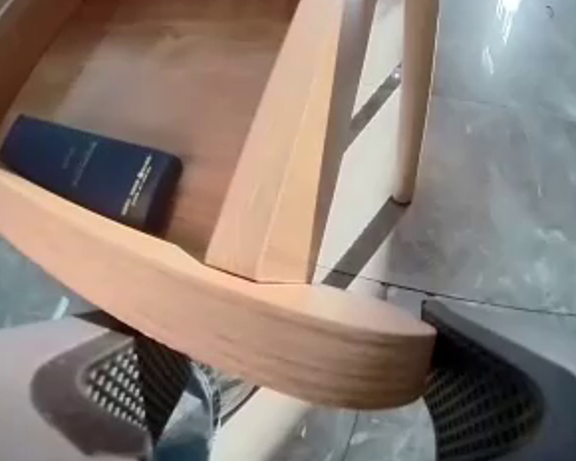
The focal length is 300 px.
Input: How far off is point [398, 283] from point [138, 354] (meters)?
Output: Estimated: 0.375m.
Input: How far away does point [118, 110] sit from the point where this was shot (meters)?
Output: Around 0.183m.
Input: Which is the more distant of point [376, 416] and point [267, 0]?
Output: Point [376, 416] lies farther out.
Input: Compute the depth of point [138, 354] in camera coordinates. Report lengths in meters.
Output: Close to 0.089m.
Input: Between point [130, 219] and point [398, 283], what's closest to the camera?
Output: Should be point [130, 219].
